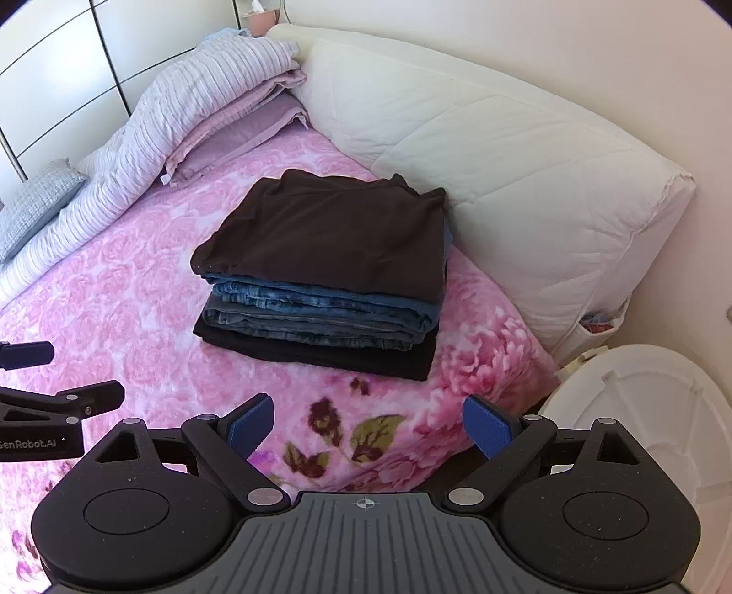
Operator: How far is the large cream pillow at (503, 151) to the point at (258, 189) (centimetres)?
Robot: The real-world distance between the large cream pillow at (503, 151) and the point at (258, 189) is approximately 39.0 cm.
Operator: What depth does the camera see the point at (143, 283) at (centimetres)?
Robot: Measured from the camera, the point at (143, 283) is 63.5 cm away.
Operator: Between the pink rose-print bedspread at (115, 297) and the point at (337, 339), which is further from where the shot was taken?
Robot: Between the point at (337, 339) and the pink rose-print bedspread at (115, 297), the object deeper in the scene is the pink rose-print bedspread at (115, 297).
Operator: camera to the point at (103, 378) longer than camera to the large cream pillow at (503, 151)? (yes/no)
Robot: Yes.
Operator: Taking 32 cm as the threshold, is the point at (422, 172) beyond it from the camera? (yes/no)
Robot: Yes.
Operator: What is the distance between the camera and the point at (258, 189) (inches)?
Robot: The camera is separated from the point at (258, 189) by 21.0 in.
